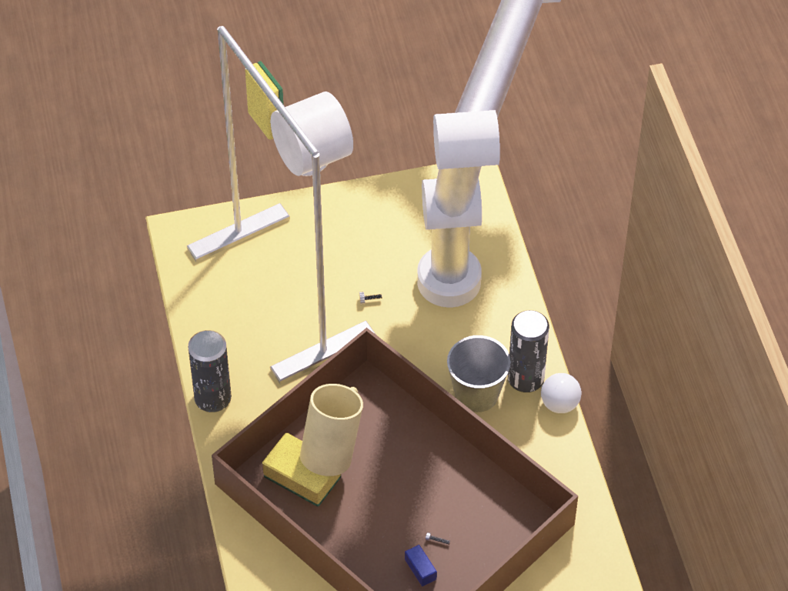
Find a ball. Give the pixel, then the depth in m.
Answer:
(561,393), 3.198 m

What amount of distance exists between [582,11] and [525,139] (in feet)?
1.186

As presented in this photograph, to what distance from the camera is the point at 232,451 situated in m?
3.139

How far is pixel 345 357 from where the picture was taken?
10.606 ft

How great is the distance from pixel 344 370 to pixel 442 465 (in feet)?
0.661

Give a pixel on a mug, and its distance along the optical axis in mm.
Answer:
[331, 429], 3064 mm

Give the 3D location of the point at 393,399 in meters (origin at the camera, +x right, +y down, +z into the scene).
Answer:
(-0.001, 0.147, 3.250)

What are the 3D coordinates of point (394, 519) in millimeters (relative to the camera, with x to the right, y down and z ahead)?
(1, 306, 3132)

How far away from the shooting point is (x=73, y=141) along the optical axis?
438.2 cm

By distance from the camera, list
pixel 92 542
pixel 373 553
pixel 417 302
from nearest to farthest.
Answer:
pixel 373 553, pixel 417 302, pixel 92 542

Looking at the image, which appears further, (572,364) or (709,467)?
(572,364)

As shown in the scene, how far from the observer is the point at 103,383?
404.6 centimetres

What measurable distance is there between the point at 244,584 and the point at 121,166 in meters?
1.455

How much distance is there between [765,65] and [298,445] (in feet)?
5.666

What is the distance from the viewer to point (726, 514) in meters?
3.507

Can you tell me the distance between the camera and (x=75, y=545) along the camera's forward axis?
3849 mm

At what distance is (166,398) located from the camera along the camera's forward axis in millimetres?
4028

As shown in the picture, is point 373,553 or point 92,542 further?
point 92,542

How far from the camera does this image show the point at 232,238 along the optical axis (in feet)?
11.191
